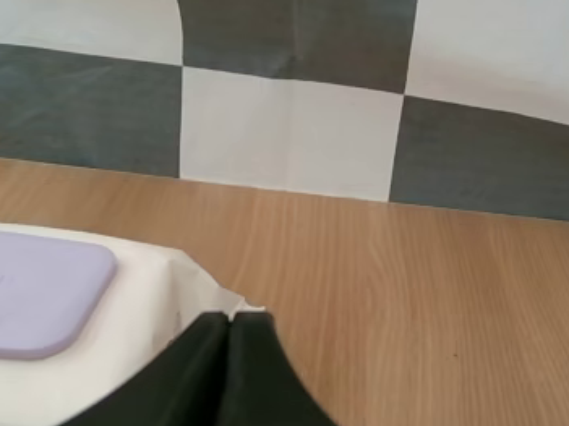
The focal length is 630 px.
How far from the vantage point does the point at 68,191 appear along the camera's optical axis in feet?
1.473

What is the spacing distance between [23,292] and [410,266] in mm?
239

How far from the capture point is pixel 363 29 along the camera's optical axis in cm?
39.0

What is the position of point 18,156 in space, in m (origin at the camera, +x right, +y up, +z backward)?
(-0.203, 0.044, -0.484)

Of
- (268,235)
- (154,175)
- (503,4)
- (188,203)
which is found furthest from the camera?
(154,175)

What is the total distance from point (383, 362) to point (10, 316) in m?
0.184

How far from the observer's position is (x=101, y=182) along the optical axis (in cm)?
46.3

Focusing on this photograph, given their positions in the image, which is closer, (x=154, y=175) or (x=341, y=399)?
(x=341, y=399)

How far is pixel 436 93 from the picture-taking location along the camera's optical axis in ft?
1.353

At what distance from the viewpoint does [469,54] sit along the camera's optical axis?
1.270 feet

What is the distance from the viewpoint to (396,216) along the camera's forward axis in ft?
1.481

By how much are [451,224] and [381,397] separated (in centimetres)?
17.4

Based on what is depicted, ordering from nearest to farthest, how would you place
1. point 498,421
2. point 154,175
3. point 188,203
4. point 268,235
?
point 498,421 < point 268,235 < point 188,203 < point 154,175

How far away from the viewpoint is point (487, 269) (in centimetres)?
40.4

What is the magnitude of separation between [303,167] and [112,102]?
148 mm

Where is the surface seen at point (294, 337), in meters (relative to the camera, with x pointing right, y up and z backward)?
(0.005, -0.066, -0.341)

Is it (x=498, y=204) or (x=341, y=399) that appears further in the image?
(x=498, y=204)

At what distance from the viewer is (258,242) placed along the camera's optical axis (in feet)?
1.357

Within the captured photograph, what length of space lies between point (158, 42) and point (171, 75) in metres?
0.025

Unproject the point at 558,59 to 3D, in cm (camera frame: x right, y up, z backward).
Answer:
(17.1, 9.6, -37.9)

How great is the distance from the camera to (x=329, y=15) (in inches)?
15.24

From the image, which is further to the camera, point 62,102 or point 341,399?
point 62,102

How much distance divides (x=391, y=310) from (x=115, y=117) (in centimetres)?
24.6
